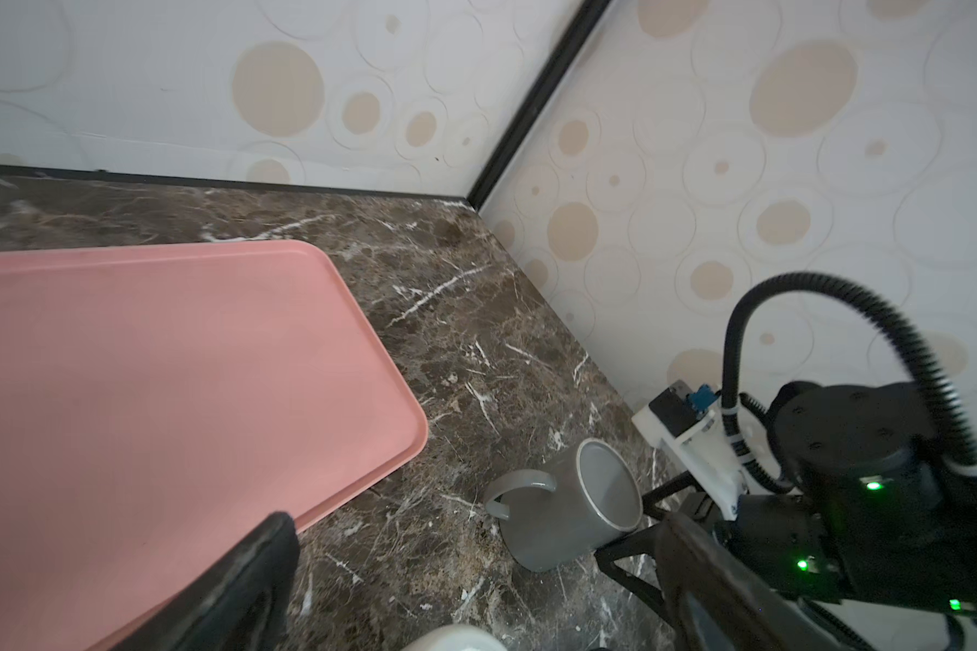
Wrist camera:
> If horizontal pixel positions are counted from the image's right edge, is the mug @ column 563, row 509's value larger or smaller than the gripper's?
Smaller.
> If the camera image were accidentally flipped horizontally once, which side of the gripper would the mug be on, left or right?
Left.
